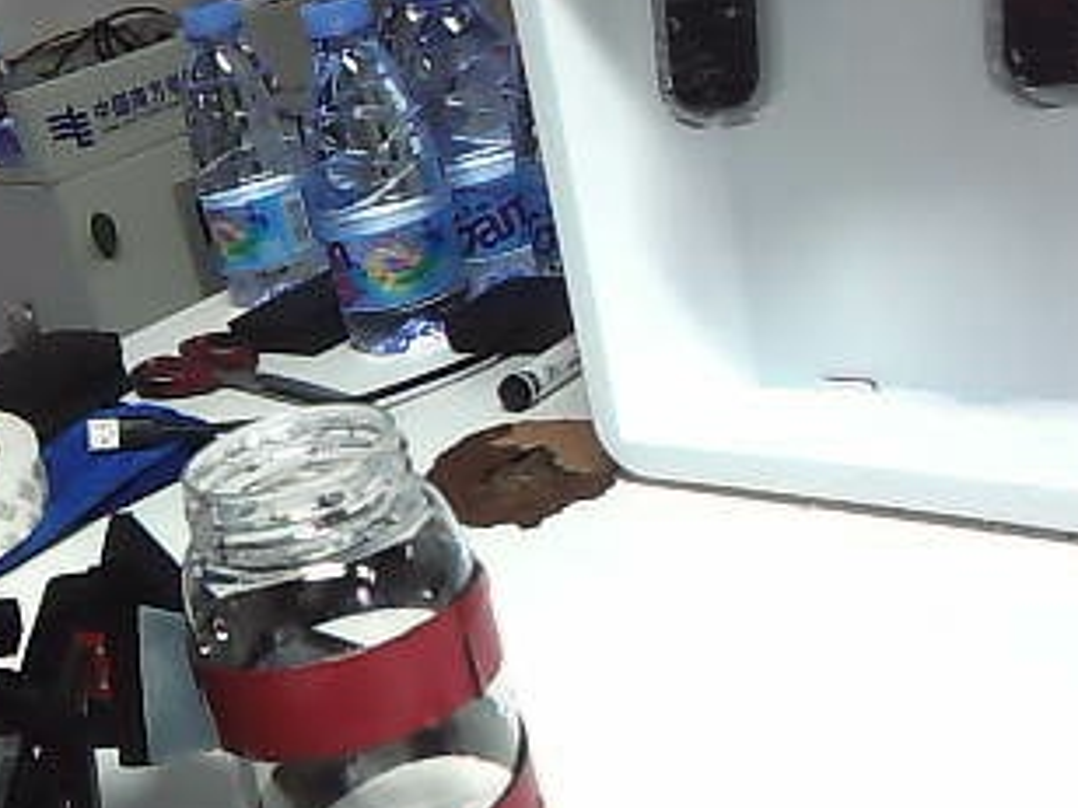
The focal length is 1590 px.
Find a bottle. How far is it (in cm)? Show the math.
Position in the image: (383, 211)
Edges: (316, 0), (420, 334)
Size in the image = sqrt((420 - 316)^2 + (334 - 0)^2) = 350 px
Real size: about 16.0 cm
Depth = focal length * real size / size in the image = 1590 * 16.0 / 350 = 72.7 cm
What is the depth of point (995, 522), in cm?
46.9
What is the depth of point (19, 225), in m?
2.327
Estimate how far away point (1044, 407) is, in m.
0.484
